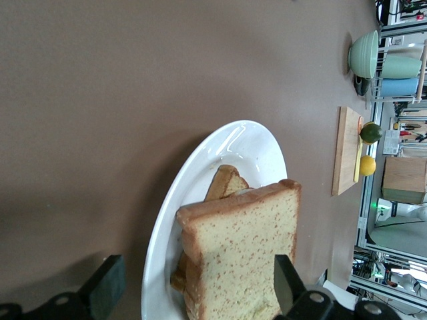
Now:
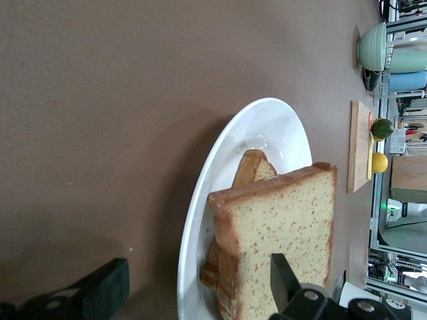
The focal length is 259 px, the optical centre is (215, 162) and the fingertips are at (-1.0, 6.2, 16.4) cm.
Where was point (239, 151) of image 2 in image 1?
[212, 167]
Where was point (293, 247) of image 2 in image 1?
[256, 257]
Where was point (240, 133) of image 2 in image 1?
[212, 152]
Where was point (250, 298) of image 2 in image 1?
[213, 302]
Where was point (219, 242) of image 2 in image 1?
[186, 252]
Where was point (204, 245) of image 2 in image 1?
[175, 252]
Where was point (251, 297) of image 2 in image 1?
[213, 301]
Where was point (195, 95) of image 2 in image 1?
[173, 117]
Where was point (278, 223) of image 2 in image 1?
[241, 237]
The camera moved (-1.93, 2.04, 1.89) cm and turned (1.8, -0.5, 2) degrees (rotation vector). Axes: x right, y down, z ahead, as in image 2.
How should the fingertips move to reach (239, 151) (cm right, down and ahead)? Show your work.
Match in image 1: (212, 167)
Lens distortion: small
Without the rotation = (212, 167) rotated by (-1.8, 0.5, -2) degrees = (215, 175)
Shift in x = 215 − 239 = -24 px
Pixels from centre = 215 − 215 = 0 px
Depth = (focal length × move right − pixels from centre × move ahead) / shift = (259 × (-1.93) − 0 × 1.89) / (-24) = (-499.87 − 0) / (-24) = -499.87 / (-24) = 20.8 cm
Right of the camera = (x − centre x) × depth / focal length = (239 − 215) × 20.8 / 259 = 1.9 cm
Down from the camera = (y − centre y) × depth / focal length = (151 − 162) × 20.8 / 259 = -0.9 cm
Offset = (right, down, depth) − fingertips = (1.9, -0.9, 20.8) − (-1.0, 6.2, 16.4) = (2.9, -7.1, 4.4) cm
Between the fingers? no
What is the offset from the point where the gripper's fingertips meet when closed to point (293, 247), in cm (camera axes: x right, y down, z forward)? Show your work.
Match in image 1: (256, 257)
Lens distortion: small
Without the rotation = (256, 257) rotated by (-1.8, 0.5, -2) degrees = (262, 265)
Shift in x = 262 − 293 = -31 px
Pixels from centre = 262 − 215 = 47 px
Depth = (focal length × move right − pixels from centre × move ahead) / shift = (259 × (-1.93) − 47 × 1.89) / (-31) = (-499.87 − 88.83) / (-31) = -588.7 / (-31) = 19.0 cm
Right of the camera = (x − centre x) × depth / focal length = (293 − 215) × 19.0 / 259 = 5.7 cm
Down from the camera = (y − centre y) × depth / focal length = (247 − 162) × 19.0 / 259 = 6.2 cm
Offset = (right, down, depth) − fingertips = (5.7, 6.2, 19.0) − (-1.0, 6.2, 16.4) = (6.7, 0.0, 2.6) cm
Between the fingers? no
